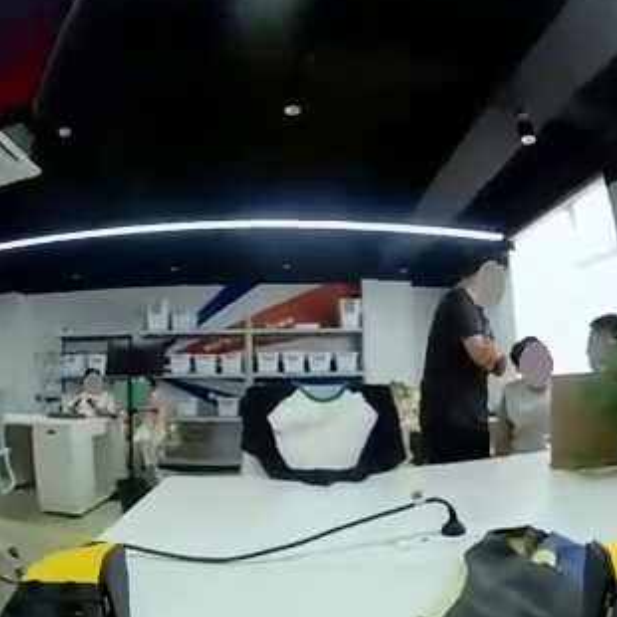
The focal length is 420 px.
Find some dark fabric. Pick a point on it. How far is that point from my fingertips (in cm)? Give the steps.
Where the fingertips would meet: pixel (352, 524), depth: about 12.4 cm
Dark fabric: pixel (454, 383), depth: about 174.5 cm
Ahead = object depth - fingertip depth = 174.5 - 12.4 = 162.1 cm
Right of the fingertips: about 40.1 cm
Down from the fingertips: about 3.4 cm
Distance = sqrt(ahead^2 + right^2 + down^2) = sqrt(162.1^2 + 40.1^2 + 3.4^2) = 167.0 cm
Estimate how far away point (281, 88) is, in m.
2.20
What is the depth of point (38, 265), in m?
4.30
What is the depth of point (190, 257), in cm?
481.6
